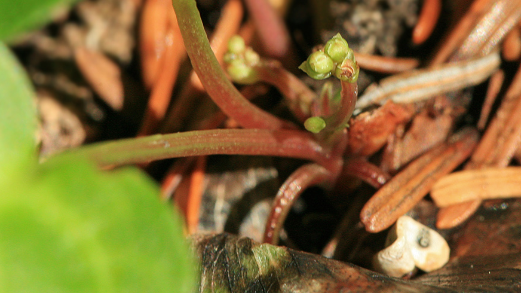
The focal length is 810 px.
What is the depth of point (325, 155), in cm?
6.1
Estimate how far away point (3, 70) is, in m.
0.050
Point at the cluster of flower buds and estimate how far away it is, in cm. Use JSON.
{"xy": [332, 61], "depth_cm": 5.4}
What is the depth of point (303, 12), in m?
0.079
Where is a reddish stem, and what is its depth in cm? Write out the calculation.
Location: (208, 146)
Edges: (69, 153), (336, 156)
Size in pixels = √((336 − 69)² + (156 − 153)²) = 267 px
Actual size ≈ 1.9 cm
Depth = focal length × actual size / size in pixels = 810 × 1.9 / 267 = 5.8 cm
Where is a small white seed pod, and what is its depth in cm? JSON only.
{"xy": [411, 249], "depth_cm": 5.7}
